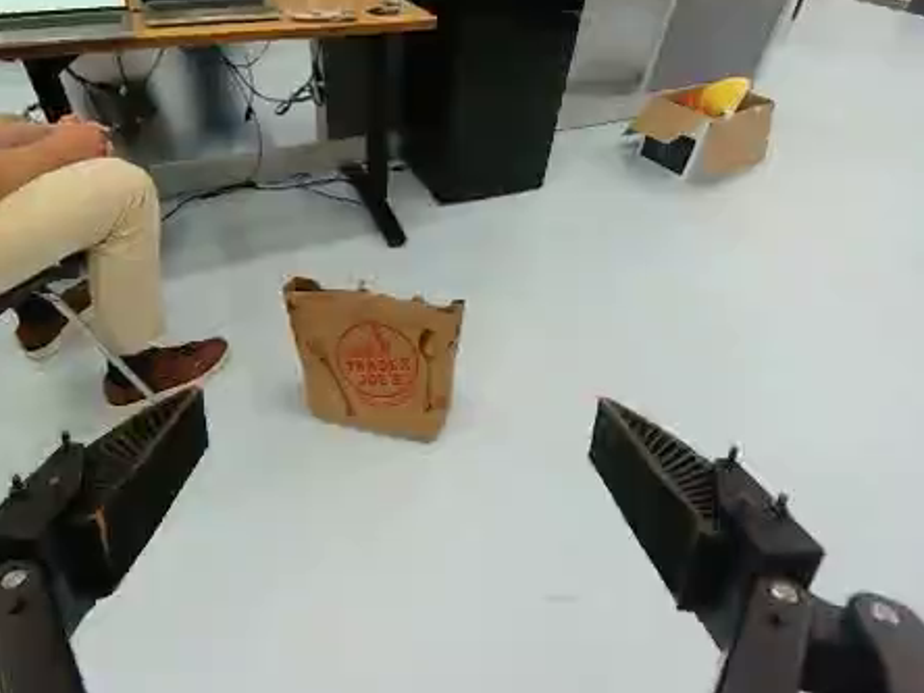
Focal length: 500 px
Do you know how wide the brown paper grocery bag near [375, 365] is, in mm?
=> ~338 mm
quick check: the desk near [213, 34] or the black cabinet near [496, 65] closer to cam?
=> The desk
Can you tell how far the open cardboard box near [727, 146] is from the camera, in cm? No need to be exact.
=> ~201 cm
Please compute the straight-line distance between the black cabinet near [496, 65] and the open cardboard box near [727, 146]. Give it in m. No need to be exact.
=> ~1.10 m
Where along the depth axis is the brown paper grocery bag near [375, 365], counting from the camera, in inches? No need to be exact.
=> ~42 in
